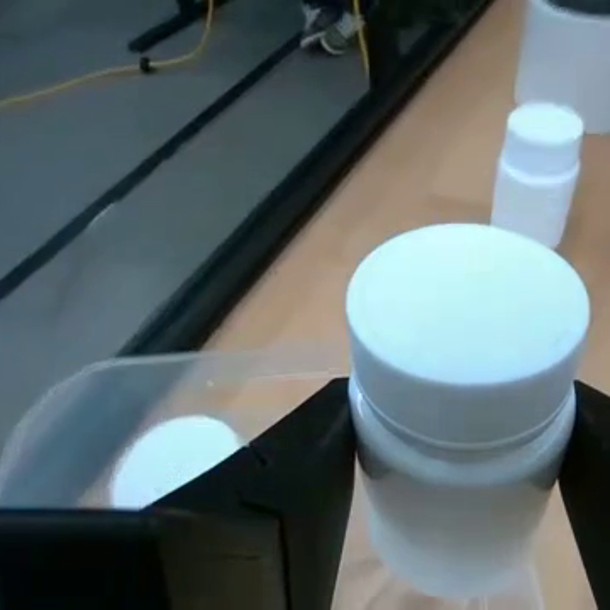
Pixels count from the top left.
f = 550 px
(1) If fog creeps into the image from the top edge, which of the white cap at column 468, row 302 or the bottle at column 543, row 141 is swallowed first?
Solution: the bottle
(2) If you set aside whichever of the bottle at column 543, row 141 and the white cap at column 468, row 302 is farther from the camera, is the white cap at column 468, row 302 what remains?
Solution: yes
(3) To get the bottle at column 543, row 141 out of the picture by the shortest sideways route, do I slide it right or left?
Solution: right
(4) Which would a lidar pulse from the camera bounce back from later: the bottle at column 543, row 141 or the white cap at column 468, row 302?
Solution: the bottle
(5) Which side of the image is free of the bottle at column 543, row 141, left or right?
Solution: left
